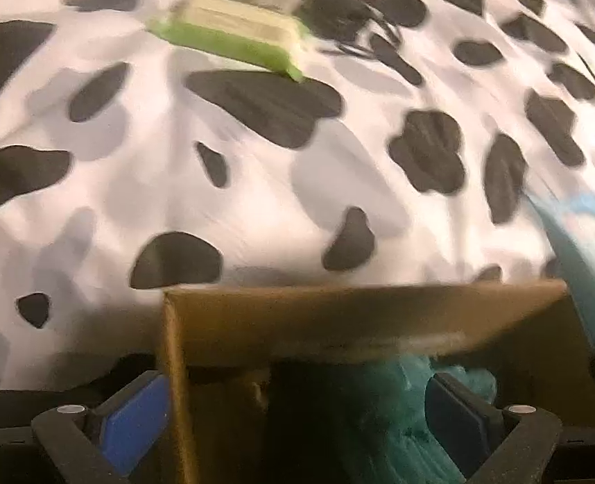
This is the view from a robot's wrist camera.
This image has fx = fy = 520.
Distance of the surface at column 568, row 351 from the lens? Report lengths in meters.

0.302 meters.

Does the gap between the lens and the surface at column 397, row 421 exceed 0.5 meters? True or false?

False.

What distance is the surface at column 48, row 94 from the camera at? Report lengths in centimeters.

27.6 centimeters.

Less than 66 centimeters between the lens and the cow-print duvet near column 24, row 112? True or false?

True.

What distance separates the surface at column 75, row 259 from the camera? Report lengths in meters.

0.254 meters.

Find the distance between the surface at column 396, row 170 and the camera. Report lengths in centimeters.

33.0 centimeters.

